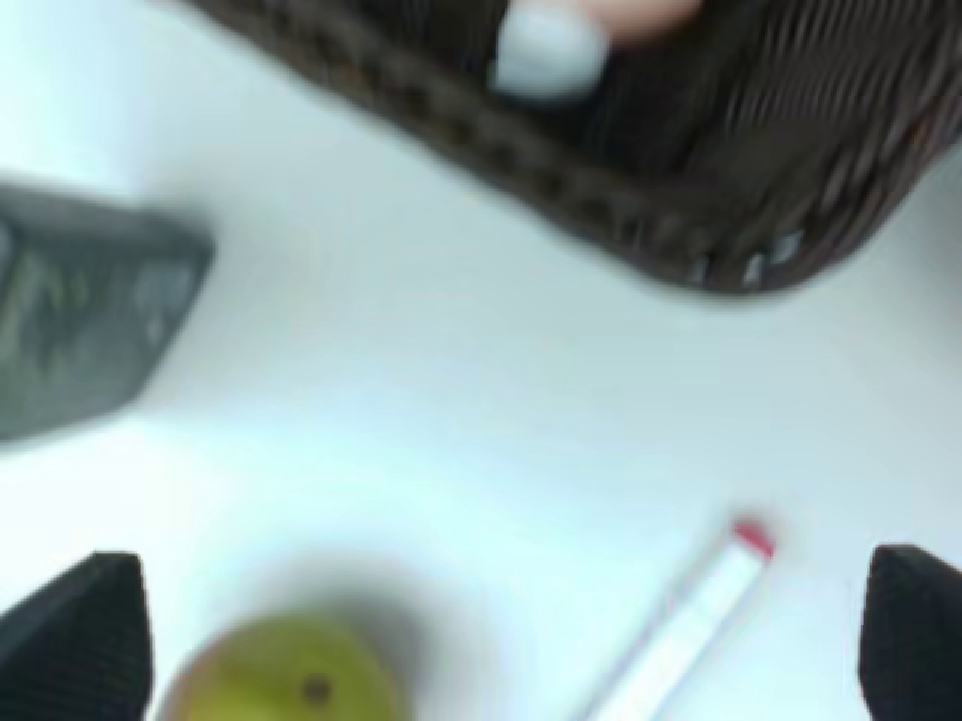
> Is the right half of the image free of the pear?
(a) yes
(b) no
(a)
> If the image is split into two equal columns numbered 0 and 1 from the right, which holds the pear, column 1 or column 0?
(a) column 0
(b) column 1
(b)
